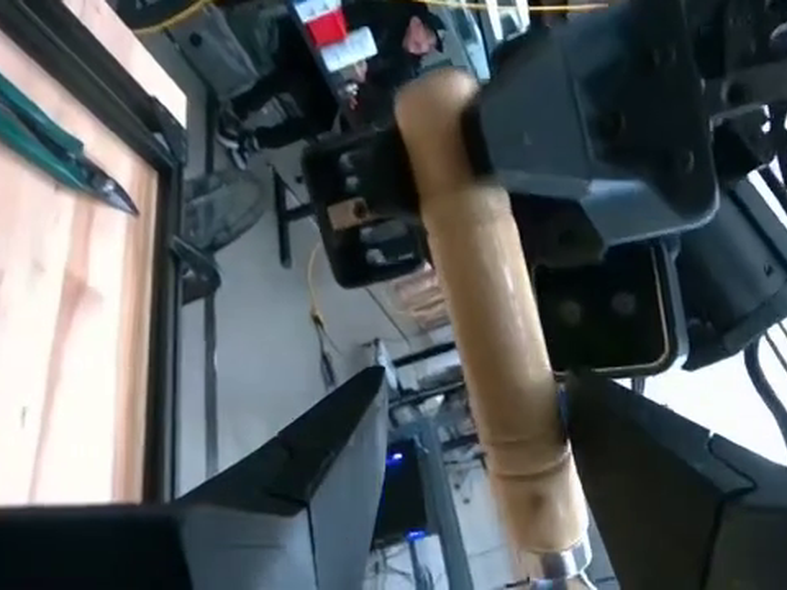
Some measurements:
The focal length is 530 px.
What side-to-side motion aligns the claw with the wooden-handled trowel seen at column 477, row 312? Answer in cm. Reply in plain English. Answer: Approximately 0.3 centimeters left.
